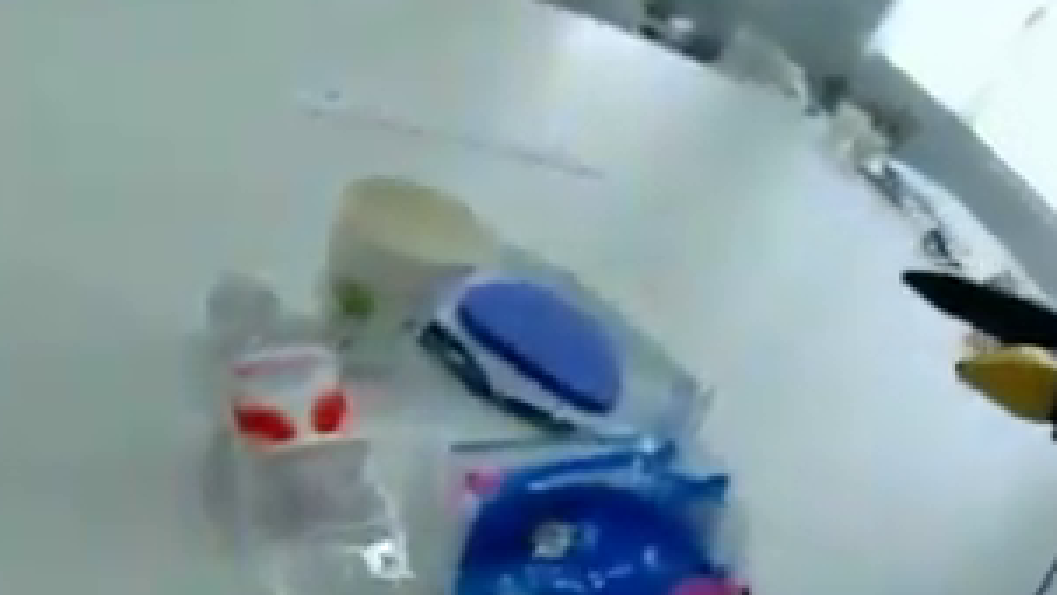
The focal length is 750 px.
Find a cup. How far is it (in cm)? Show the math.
Location: (407, 239)
Edge pixels: (328, 313), (447, 194)
Size in pixels = √((447 - 328)² + (313 - 194)²) = 168 px
Real size ≈ 8.4 cm
Distance = focal length × real size / size in pixels = 750 × 8.4 / 168 = 37.5 cm
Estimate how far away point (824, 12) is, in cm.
244.1
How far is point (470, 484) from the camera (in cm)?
33.0
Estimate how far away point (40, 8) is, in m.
0.490
